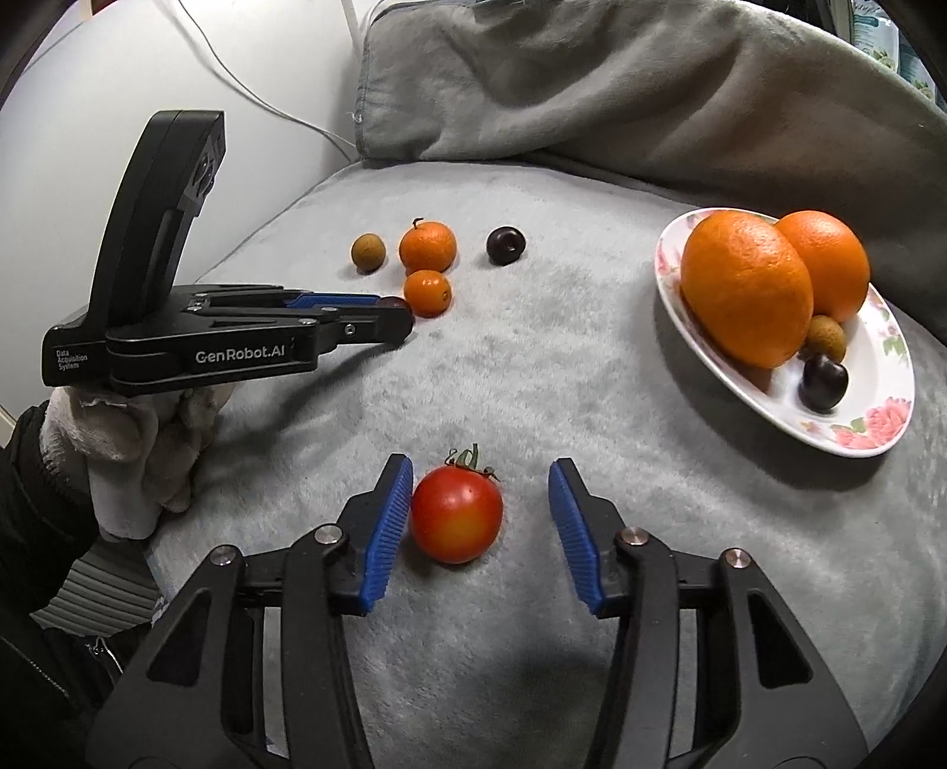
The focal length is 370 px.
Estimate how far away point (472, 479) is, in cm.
11.4
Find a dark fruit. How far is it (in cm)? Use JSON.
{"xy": [504, 244], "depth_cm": 21.2}
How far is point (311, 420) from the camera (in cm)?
16.6
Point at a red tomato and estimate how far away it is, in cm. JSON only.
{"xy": [455, 519], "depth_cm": 10.5}
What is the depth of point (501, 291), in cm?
20.5
